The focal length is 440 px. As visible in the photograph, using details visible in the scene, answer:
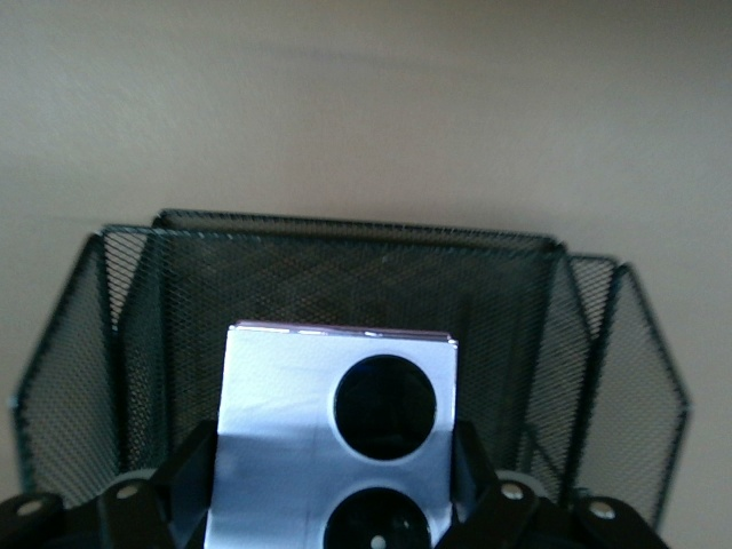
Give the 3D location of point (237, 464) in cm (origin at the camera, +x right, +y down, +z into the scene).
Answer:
(-4.1, 5.9, 13.8)

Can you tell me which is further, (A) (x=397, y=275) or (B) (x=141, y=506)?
(A) (x=397, y=275)

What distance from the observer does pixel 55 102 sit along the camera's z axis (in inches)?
9.16

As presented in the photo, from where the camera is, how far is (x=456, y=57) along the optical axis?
0.25 metres

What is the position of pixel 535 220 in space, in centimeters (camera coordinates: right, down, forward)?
(10.6, -3.6, 28.0)

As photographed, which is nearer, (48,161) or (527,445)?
(48,161)

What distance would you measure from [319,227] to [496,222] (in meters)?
0.11

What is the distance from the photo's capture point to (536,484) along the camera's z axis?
0.954ft

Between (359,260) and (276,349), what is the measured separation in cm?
13.5

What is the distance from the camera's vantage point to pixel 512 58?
10.05 inches

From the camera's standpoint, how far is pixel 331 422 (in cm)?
14.0

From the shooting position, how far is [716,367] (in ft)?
1.06

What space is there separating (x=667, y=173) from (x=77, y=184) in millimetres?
357

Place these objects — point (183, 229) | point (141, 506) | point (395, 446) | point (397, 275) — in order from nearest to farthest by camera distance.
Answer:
point (141, 506)
point (395, 446)
point (183, 229)
point (397, 275)

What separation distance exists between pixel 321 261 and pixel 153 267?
0.09 m

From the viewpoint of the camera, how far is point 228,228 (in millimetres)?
257

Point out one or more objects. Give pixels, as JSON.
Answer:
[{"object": "black mesh rack", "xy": [343, 257]}]

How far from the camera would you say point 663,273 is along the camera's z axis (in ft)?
0.98
